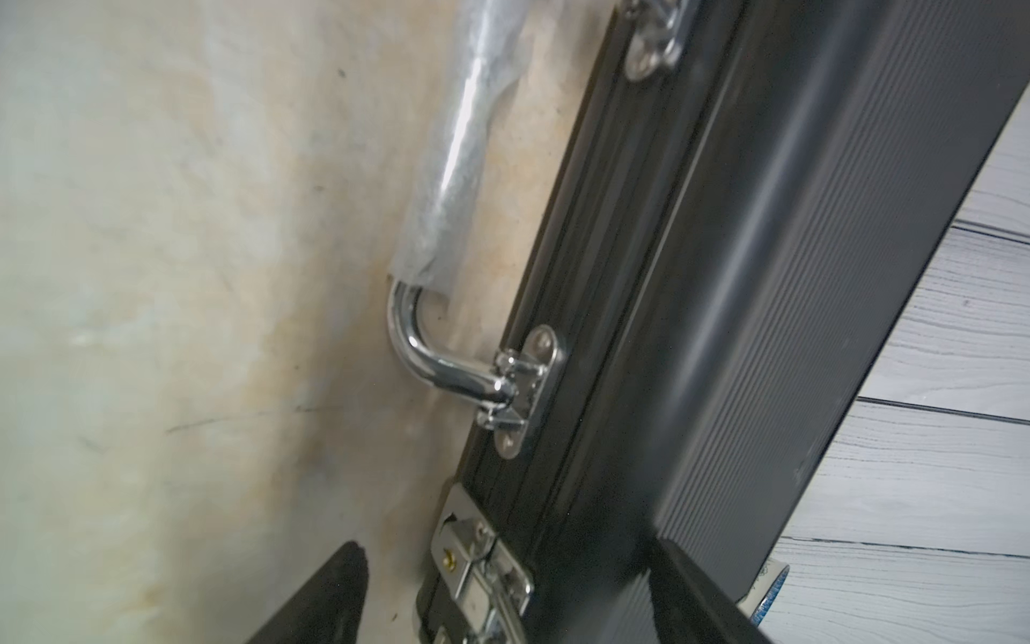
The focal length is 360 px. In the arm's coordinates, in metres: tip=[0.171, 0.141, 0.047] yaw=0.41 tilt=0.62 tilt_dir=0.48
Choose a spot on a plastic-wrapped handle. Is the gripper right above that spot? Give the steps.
Plastic-wrapped handle: at (441, 356)
Spot straight below the gripper: (503, 537)
Gap right in the picture ~ -0.004 m
Gap up in the picture ~ 0.042 m
Picture right, in the arm's axes = (cos(yaw), sin(yaw)) = (cos(0.41), sin(0.41)) = (0.917, 0.399)
Picture up, in the arm's axes = (-sin(yaw), cos(yaw)) = (-0.399, 0.917)
Move = gap right * picture right + gap up * picture up = -0.004 * (0.917, 0.399) + 0.042 * (-0.399, 0.917) = (-0.020, 0.037) m
New position = tip + move = (0.171, 0.141) + (-0.020, 0.037) = (0.151, 0.178) m
Distance to move = sqrt((-0.020)**2 + 0.037**2) = 0.042 m
Lined up (within 0.02 m)? 0.042 >= 0.02, so no
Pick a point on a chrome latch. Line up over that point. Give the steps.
Chrome latch: at (479, 569)
Spot straight below the gripper: (503, 537)
Gap right in the picture ~ -0.006 m
Gap up in the picture ~ -0.012 m
Picture right, in the arm's axes = (cos(yaw), sin(yaw)) = (cos(0.41), sin(0.41)) = (0.917, 0.399)
Picture up, in the arm's axes = (-sin(yaw), cos(yaw)) = (-0.399, 0.917)
Move = gap right * picture right + gap up * picture up = -0.006 * (0.917, 0.399) + (-0.012) * (-0.399, 0.917) = (-0.001, -0.013) m
New position = tip + move = (0.171, 0.141) + (-0.001, -0.013) = (0.170, 0.128) m
Distance to move = sqrt((-0.001)**2 + (-0.013)**2) = 0.013 m
Lined up before the move (within 0.02 m)? 0.013 < 0.02, so yes
